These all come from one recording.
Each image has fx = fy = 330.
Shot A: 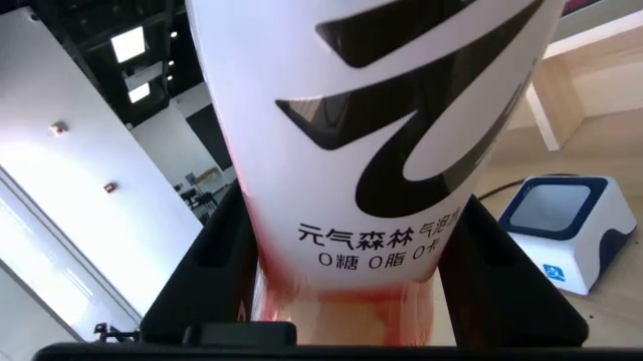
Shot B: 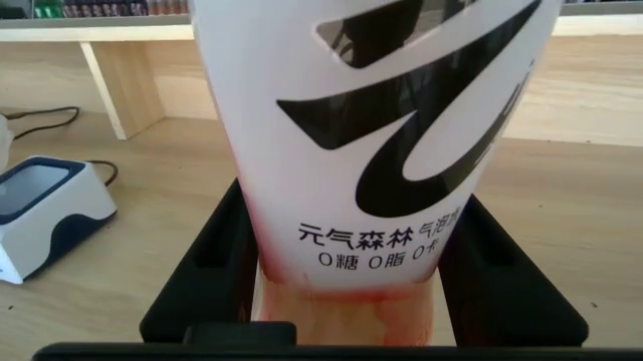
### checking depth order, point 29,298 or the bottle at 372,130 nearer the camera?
bottle at 372,130

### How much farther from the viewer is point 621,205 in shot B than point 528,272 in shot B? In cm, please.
28.6

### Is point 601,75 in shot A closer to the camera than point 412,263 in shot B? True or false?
false

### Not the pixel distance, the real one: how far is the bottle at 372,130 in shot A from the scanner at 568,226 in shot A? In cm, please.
35.8

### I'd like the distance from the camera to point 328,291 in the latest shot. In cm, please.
8.3

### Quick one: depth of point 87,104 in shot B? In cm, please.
67.7

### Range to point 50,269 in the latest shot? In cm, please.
30.6

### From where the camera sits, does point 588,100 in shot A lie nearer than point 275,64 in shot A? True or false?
false

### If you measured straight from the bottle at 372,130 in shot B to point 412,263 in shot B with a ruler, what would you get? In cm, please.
3.9

